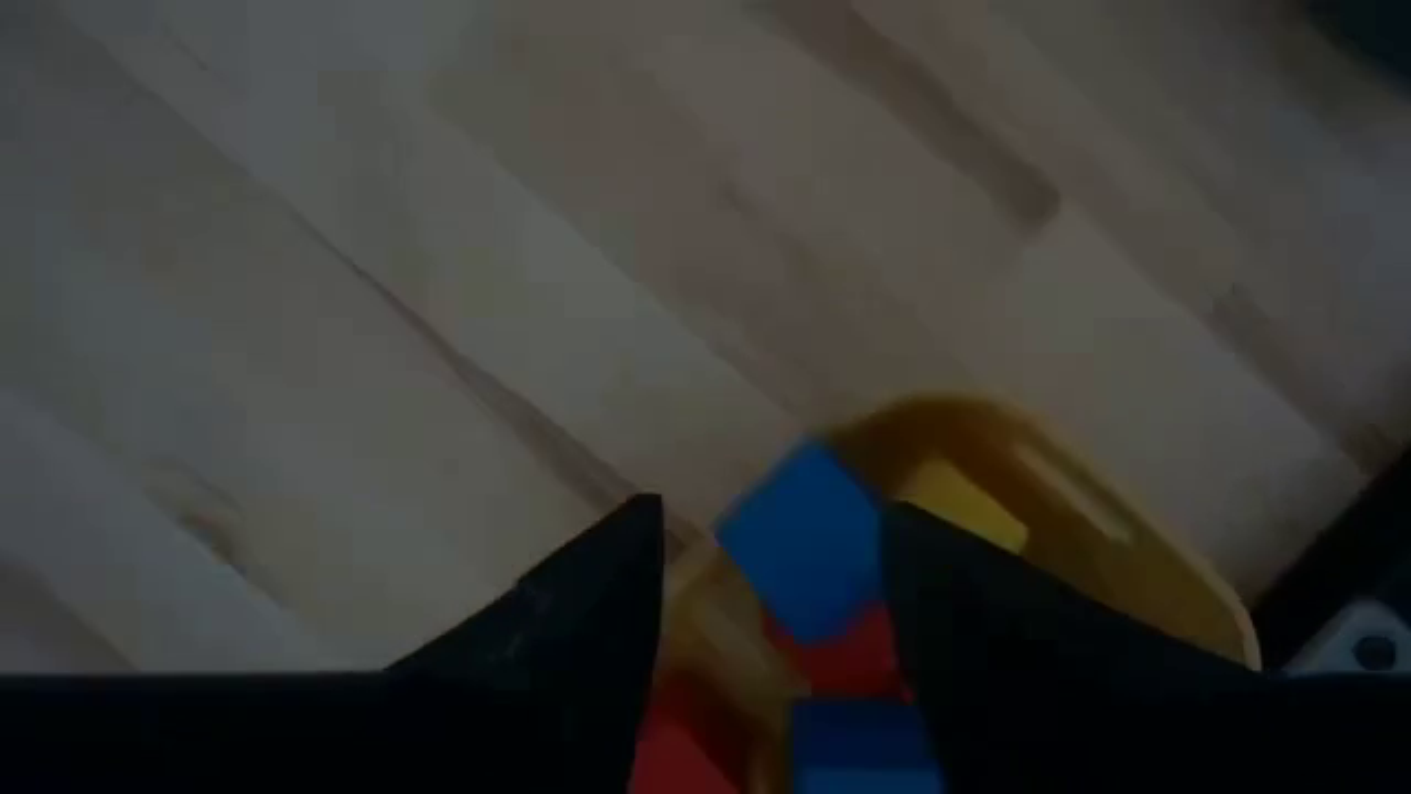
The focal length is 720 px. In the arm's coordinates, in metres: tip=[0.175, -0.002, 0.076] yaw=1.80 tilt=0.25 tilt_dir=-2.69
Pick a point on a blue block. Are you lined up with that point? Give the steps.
Blue block: pixel (805, 543)
Spot straight below the gripper: (775, 467)
Offset right in the image ~ 0.006 m
Offset up in the image ~ -0.015 m
Image right, in the arm's axes = (cos(yaw), sin(yaw)) = (cos(1.80), sin(1.80)) = (-0.227, 0.974)
Image up, in the arm's axes = (-sin(yaw), cos(yaw)) = (-0.974, -0.227)
Move = offset right * image right + offset up * image up = 0.006 * (-0.227, 0.974) + (-0.015) * (-0.974, -0.227) = (0.013, 0.009) m
Target = tip + move = (0.175, -0.002) + (0.013, 0.009) = (0.188, 0.007) m
Length of the move = sqrt(0.013**2 + 0.009**2) = 0.016 m
Lined up (within 0.02 m)? 0.016 < 0.02, so yes
